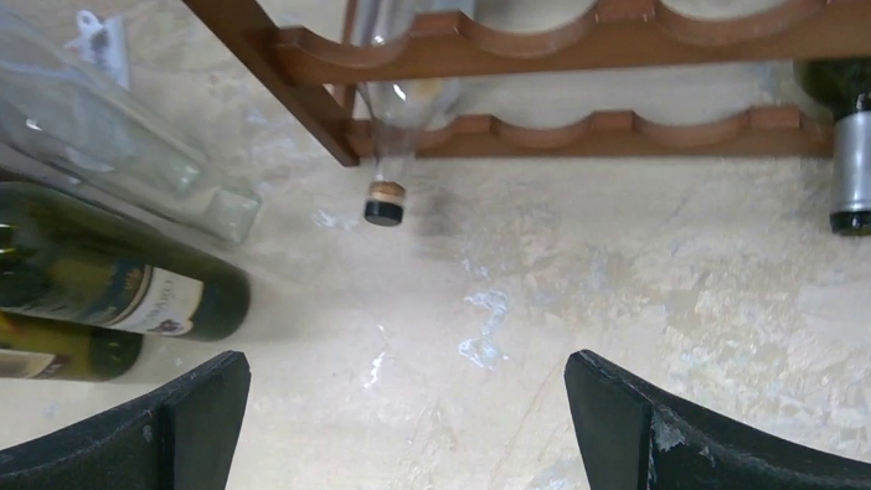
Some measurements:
Question: In a copy of this image mirrored top-to-bottom, is the green wine bottle located at [860, 86] to the left or right of the scalloped rail located at [630, 34]?
Answer: right

Question: To drag the green wine bottle located at [860, 86] toward the centre of the photo, which way should it be pulled, right or left?
Answer: left

Question: Relative to the scalloped rail located at [630, 34], does the gripper go away from or toward it when sliding slightly right in the camera's view?
Answer: toward

